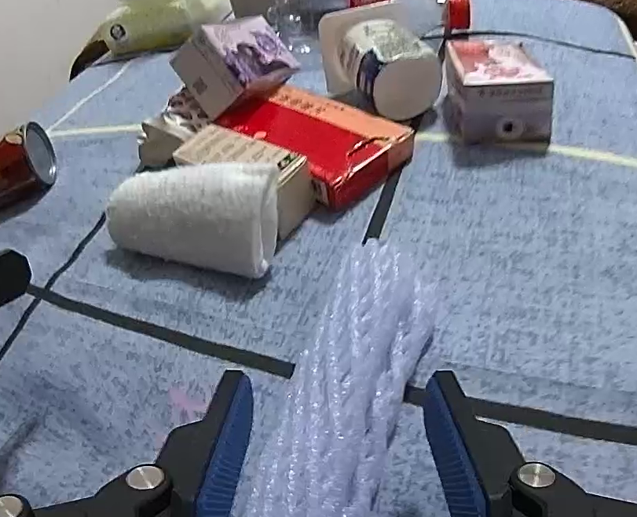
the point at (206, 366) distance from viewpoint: 18 centimeters
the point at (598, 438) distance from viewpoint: 13 centimeters
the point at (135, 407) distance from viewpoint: 18 centimeters
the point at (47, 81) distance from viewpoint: 128 centimeters
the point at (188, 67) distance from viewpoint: 28 centimeters
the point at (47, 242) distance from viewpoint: 27 centimeters
